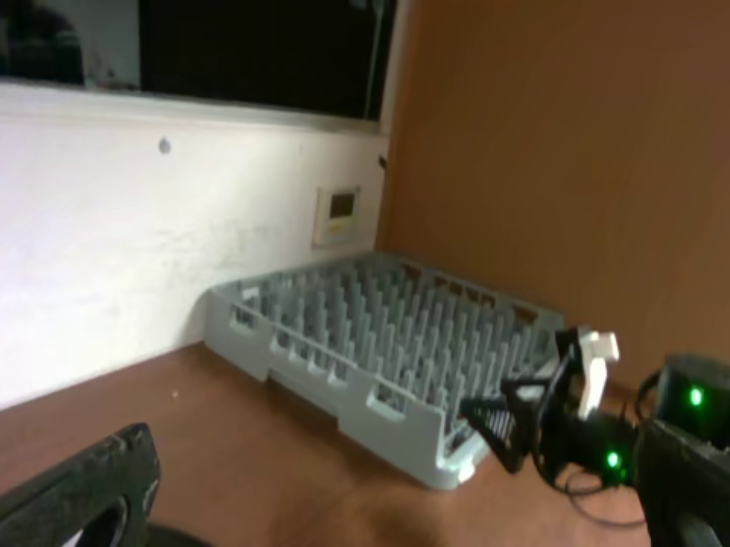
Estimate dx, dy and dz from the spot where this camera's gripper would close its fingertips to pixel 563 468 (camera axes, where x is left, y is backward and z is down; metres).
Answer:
(-0.171, -0.331, 0.140)

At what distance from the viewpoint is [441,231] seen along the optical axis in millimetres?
1115

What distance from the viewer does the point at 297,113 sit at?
2.971 feet

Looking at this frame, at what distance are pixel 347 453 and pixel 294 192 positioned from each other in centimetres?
49.4

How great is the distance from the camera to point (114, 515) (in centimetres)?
8.5

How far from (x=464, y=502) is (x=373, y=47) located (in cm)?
94.4

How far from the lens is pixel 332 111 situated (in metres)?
1.074

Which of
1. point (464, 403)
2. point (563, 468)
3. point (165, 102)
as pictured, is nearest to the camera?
point (563, 468)

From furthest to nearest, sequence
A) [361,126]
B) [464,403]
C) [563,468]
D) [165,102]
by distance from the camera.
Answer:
1. [361,126]
2. [165,102]
3. [464,403]
4. [563,468]

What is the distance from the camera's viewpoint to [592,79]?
0.855 meters

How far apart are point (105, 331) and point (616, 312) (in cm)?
86.1

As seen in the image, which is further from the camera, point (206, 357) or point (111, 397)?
point (206, 357)

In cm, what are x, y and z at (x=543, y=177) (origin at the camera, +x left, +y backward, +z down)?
(-35.1, -94.5, -18.9)

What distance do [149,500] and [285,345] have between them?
66.7 cm

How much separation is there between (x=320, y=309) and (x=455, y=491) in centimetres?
44.4

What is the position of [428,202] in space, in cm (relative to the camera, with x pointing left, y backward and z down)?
(-14.6, -112.1, -16.1)

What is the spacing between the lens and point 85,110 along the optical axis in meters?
0.604

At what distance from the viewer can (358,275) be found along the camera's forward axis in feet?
3.572

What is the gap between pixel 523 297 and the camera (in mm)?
1017

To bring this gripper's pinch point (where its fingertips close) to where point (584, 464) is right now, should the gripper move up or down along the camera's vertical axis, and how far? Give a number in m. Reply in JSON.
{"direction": "down", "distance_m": 0.135}

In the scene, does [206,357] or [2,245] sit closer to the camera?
[2,245]

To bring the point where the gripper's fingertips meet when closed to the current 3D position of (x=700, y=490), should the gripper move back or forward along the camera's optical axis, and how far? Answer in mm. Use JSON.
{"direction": "back", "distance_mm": 24}

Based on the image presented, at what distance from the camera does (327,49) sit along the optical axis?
3.317 feet

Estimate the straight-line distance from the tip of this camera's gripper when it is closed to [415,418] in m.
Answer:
0.530

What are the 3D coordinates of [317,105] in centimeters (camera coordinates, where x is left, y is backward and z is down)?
(9.8, -103.8, -35.0)

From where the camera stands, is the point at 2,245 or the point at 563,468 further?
the point at 2,245

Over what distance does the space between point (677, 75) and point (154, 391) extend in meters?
0.951
